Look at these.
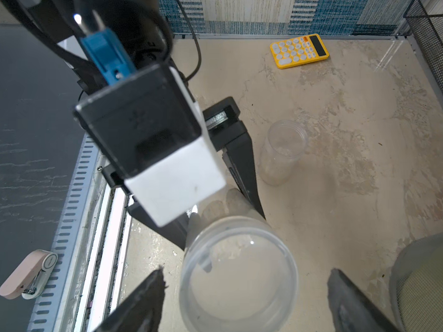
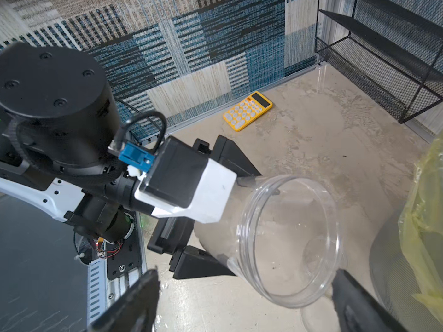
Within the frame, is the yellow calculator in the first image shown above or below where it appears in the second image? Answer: Above
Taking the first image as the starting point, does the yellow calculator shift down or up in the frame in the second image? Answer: Down
